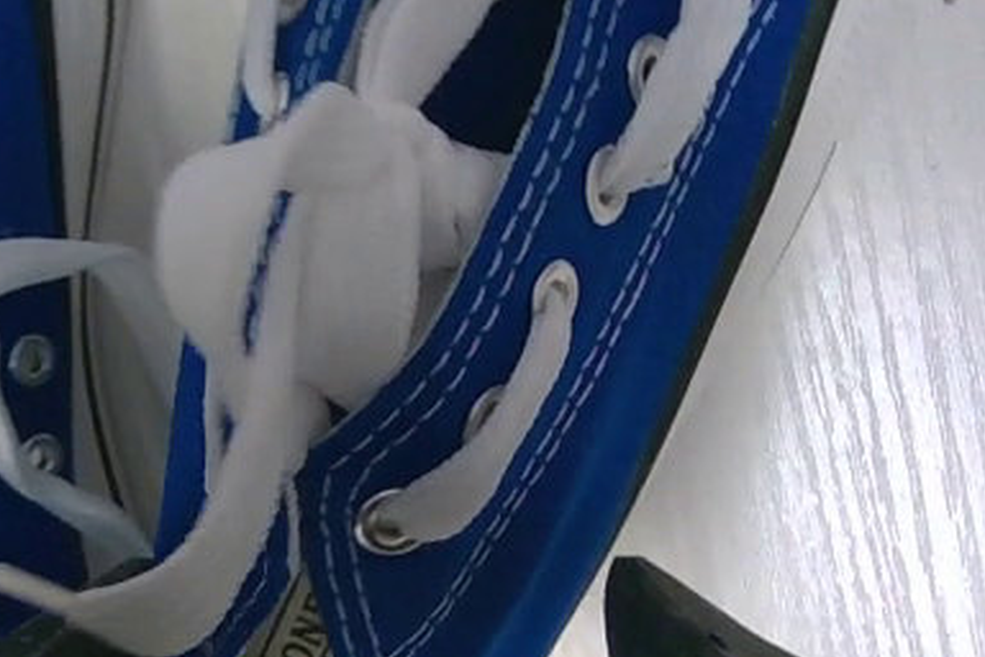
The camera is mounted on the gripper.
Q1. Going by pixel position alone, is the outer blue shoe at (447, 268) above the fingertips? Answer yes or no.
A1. Yes.

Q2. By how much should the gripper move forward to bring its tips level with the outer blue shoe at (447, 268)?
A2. 8 mm.

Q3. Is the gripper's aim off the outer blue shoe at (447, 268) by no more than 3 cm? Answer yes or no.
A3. No.

